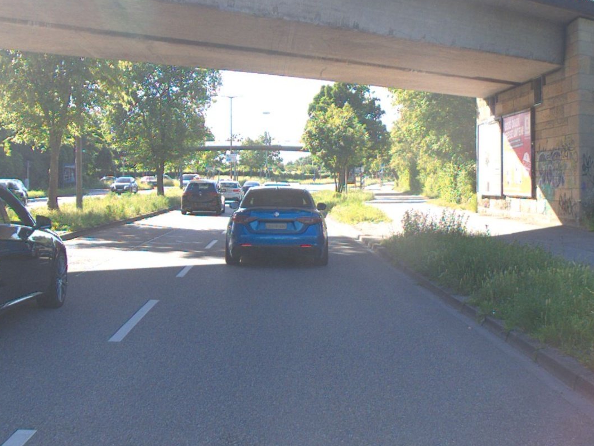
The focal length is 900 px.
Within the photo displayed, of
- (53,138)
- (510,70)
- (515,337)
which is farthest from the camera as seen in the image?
(53,138)

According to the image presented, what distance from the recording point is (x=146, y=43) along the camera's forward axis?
21.0m

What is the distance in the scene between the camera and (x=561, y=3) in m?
23.0

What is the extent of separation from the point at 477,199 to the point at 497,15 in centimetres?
1498

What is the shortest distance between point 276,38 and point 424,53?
4.66 m

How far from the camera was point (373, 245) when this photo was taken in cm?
2141

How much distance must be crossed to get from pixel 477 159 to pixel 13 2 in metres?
23.8

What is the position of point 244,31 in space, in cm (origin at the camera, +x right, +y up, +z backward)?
(-114, 399, -1953)

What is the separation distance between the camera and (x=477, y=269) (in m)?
11.9

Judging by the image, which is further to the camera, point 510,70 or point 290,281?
point 510,70

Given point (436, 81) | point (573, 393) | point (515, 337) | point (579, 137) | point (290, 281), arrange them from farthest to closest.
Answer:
1. point (436, 81)
2. point (579, 137)
3. point (290, 281)
4. point (515, 337)
5. point (573, 393)

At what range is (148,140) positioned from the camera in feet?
180

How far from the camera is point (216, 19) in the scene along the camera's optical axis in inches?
708

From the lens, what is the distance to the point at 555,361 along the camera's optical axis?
24.2 feet

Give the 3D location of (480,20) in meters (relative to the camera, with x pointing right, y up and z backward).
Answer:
(4.63, 4.85, -22.55)

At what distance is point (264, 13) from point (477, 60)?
8.87 m

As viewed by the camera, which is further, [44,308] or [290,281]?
[290,281]

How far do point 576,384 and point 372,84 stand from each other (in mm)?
24446

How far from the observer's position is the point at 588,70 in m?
24.7

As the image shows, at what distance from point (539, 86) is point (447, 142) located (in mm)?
16010

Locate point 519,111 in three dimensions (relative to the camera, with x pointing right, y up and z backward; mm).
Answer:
(7465, 3553, -30084)

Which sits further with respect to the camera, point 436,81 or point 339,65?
point 436,81

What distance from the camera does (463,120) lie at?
41.2 m
